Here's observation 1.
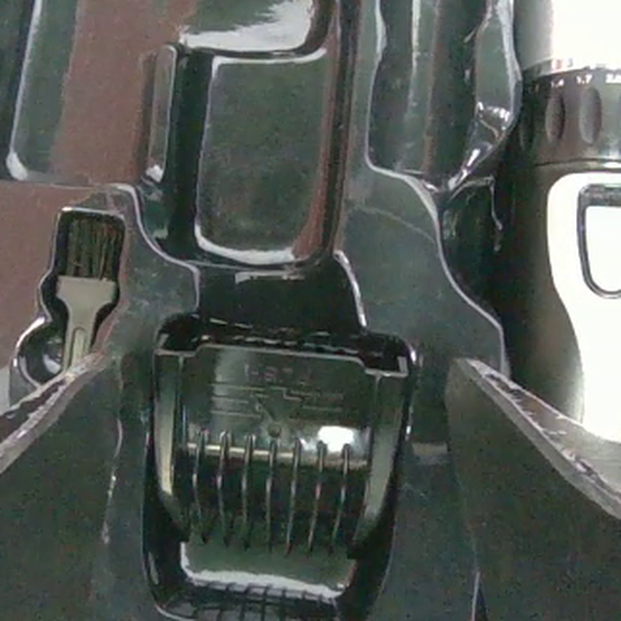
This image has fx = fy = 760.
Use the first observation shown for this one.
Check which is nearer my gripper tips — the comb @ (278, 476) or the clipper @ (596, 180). The comb sits closer.
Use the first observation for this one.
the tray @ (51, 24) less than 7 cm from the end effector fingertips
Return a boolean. False
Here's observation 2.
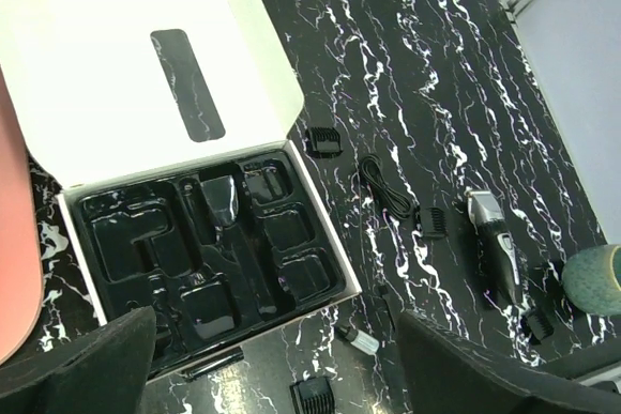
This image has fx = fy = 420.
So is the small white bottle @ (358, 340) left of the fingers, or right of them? It's right for the small white bottle @ (358, 340).
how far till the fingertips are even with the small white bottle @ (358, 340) Around 17.8 cm to go.
